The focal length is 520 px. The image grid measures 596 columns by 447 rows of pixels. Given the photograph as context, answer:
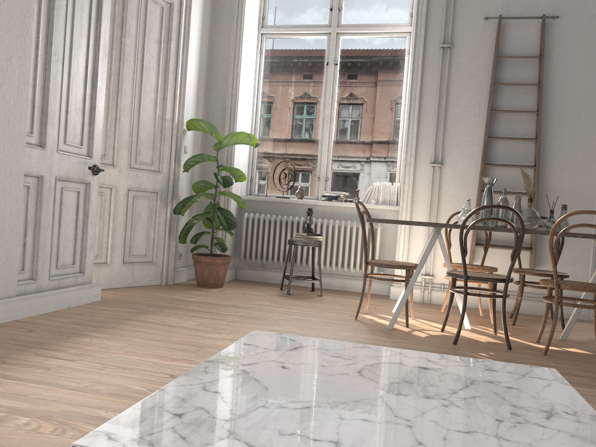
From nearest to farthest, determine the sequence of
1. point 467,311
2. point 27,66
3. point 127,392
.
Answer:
point 127,392 → point 27,66 → point 467,311

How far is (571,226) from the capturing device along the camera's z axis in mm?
3150

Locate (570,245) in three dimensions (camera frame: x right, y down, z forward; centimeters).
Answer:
(253, 16, 480)

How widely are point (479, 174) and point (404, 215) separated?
31.9 inches

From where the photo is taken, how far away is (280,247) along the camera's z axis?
5.72 metres

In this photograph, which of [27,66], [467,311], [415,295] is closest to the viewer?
[27,66]

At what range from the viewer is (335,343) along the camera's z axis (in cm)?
148

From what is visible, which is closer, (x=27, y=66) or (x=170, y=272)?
(x=27, y=66)

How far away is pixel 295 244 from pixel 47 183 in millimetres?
2332

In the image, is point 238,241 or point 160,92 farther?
point 238,241

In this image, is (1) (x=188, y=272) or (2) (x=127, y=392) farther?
(1) (x=188, y=272)

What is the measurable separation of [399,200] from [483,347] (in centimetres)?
234

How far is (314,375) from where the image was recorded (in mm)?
1160

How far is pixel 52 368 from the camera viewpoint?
7.47 feet

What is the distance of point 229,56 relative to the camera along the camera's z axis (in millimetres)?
5567

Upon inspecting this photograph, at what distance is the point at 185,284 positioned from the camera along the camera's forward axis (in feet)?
16.7

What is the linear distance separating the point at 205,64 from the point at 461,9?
2652 mm

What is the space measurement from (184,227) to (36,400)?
3.25 metres

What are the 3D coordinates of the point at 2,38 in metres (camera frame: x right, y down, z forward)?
(-1.66, -1.06, 2.90)

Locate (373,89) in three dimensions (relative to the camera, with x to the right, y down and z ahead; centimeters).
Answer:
(83, -154, 572)

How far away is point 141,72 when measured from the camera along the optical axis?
464 cm

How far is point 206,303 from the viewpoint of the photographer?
13.6 ft

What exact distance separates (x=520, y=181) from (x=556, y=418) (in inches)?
169
